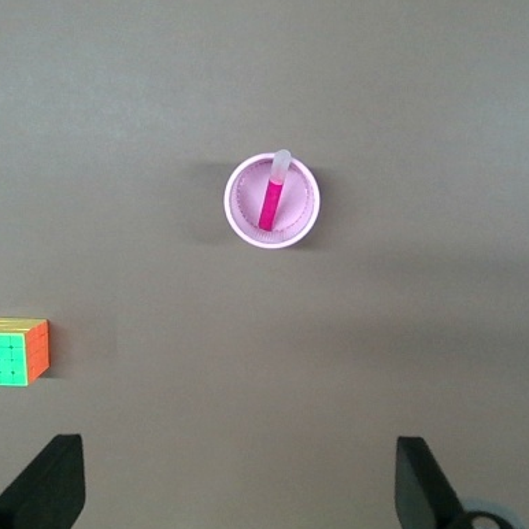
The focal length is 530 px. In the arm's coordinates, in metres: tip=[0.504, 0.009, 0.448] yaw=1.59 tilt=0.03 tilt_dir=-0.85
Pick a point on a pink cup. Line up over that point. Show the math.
Pink cup: at (292, 207)
Going straight down, the gripper lands at: (275, 278)
Gap right in the picture ≈ 0.021 m
Gap up in the picture ≈ 0.081 m
Picture right, in the arm's axes = (cos(yaw), sin(yaw)) = (cos(1.59), sin(1.59)) = (-0.019, 1.000)
Picture up, in the arm's axes = (-sin(yaw), cos(yaw)) = (-1.000, -0.019)
Move = gap right × picture right + gap up × picture up = 0.021 × (-0.019, 1.000) + 0.081 × (-1.000, -0.019) = (-0.081, 0.019) m
Target = tip + move = (0.504, 0.009) + (-0.081, 0.019) = (0.423, 0.028) m
Distance to move = √((-0.081)² + 0.019²) = 0.083 m
Lined up to begin with (within 0.02 m)? 0.083 ≥ 0.02, so no
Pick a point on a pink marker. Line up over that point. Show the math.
Pink marker: at (284, 158)
Going straight down, the gripper lands at: (275, 278)
Gap right in the picture ≈ 0.013 m
Gap up in the picture ≈ 0.126 m
Picture right, in the arm's axes = (cos(yaw), sin(yaw)) = (cos(1.59), sin(1.59)) = (-0.019, 1.000)
Picture up, in the arm's axes = (-sin(yaw), cos(yaw)) = (-1.000, -0.019)
Move = gap right × picture right + gap up × picture up = 0.013 × (-0.019, 1.000) + 0.126 × (-1.000, -0.019) = (-0.126, 0.011) m
Target = tip + move = (0.504, 0.009) + (-0.126, 0.011) = (0.378, 0.020) m
Distance to move = √((-0.126)² + 0.011²) = 0.126 m
Lined up to begin with (within 0.02 m)? 0.126 ≥ 0.02, so no
